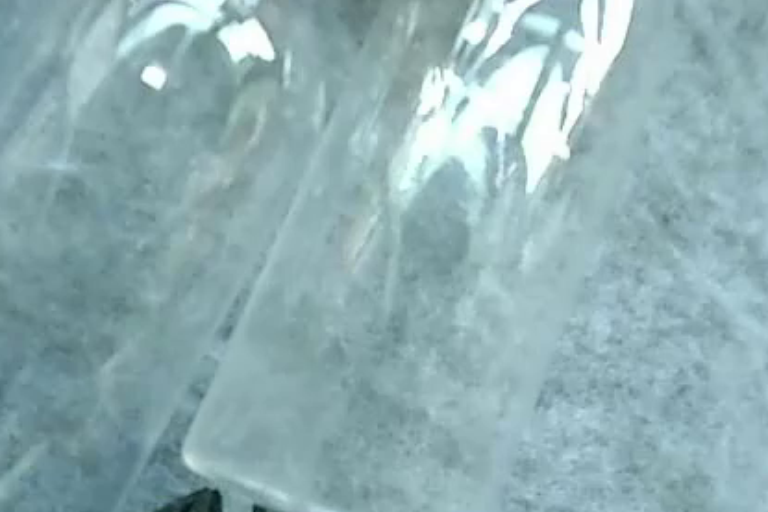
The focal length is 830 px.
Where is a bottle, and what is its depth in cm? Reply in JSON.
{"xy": [371, 398], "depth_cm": 13.5}
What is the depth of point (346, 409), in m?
0.134
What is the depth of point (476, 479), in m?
0.138
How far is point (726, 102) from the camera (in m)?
0.151
